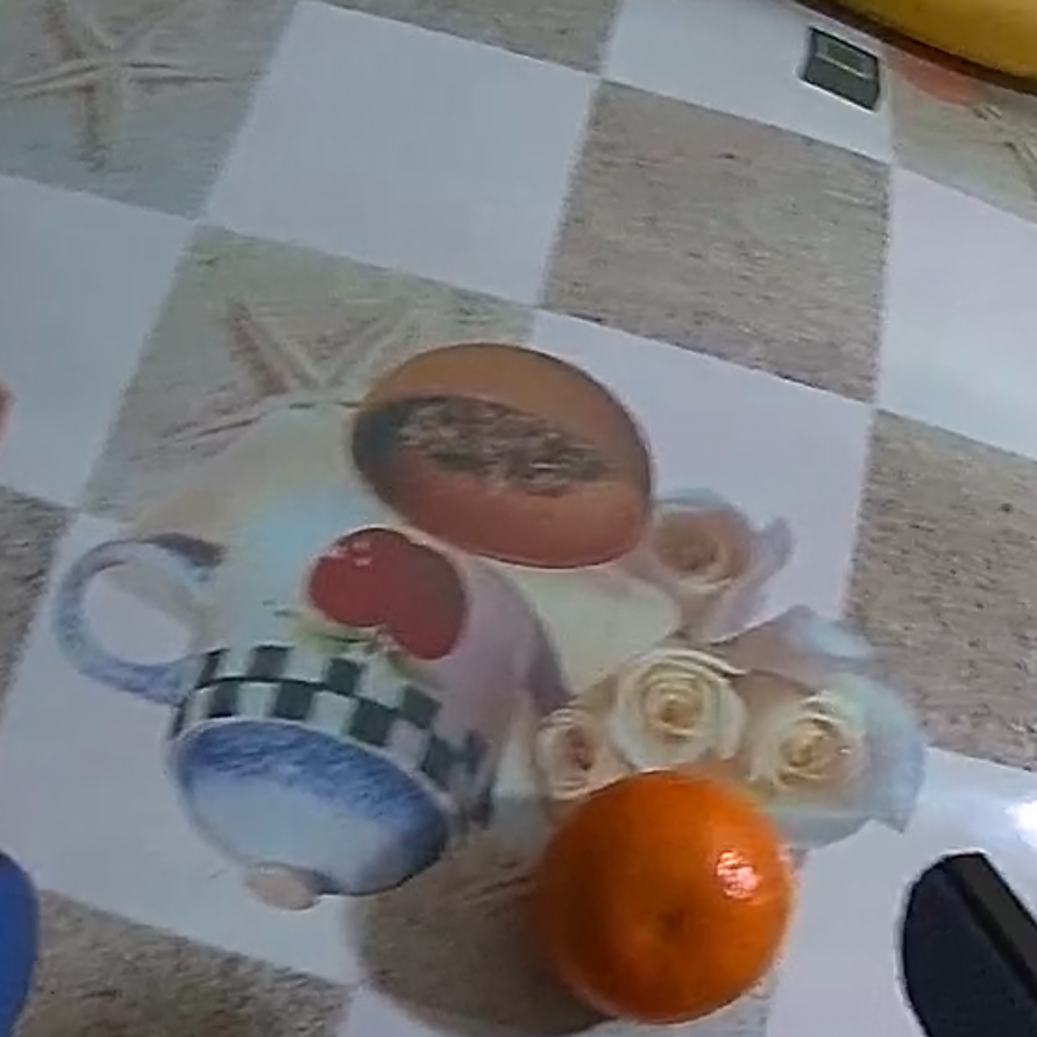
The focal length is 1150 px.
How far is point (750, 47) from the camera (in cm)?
24.4
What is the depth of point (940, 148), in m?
0.240
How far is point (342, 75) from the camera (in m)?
0.227
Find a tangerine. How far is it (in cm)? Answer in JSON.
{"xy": [661, 896], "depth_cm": 14.8}
